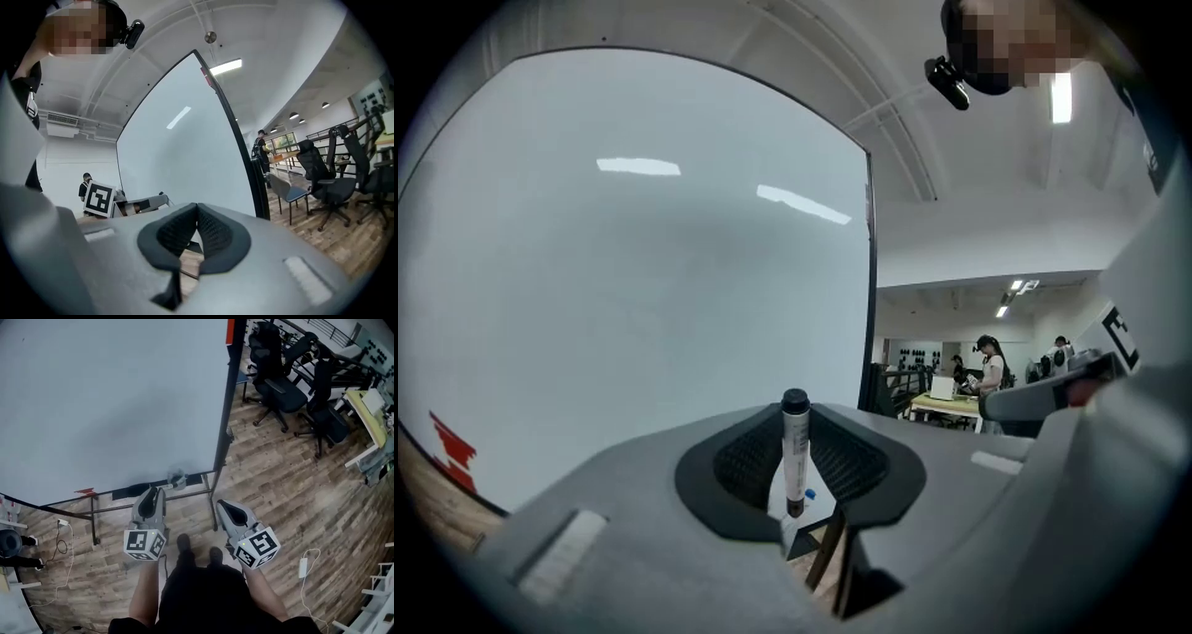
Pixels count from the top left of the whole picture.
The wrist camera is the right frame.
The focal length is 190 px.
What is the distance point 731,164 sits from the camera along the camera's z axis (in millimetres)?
217

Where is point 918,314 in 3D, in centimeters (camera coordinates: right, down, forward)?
(325.3, 3.8, 429.9)

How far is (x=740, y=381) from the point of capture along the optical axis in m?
0.202

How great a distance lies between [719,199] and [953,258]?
2660 millimetres

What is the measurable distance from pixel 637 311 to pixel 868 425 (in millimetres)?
212

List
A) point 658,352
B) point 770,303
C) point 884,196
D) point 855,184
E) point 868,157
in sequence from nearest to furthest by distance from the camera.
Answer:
point 658,352, point 770,303, point 855,184, point 868,157, point 884,196

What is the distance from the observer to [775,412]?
0.098 metres

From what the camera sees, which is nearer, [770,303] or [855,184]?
[770,303]

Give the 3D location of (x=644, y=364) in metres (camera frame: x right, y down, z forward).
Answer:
(-0.145, 0.051, 0.154)

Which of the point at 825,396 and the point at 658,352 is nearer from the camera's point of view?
the point at 658,352

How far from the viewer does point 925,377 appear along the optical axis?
2837 millimetres

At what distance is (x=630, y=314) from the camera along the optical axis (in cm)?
15.1

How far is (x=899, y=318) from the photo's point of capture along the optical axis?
15.130 ft

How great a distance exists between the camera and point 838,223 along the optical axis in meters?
0.313

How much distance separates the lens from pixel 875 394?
1.009ft

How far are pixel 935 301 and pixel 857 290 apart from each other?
198.48 inches

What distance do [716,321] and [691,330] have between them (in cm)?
2.8
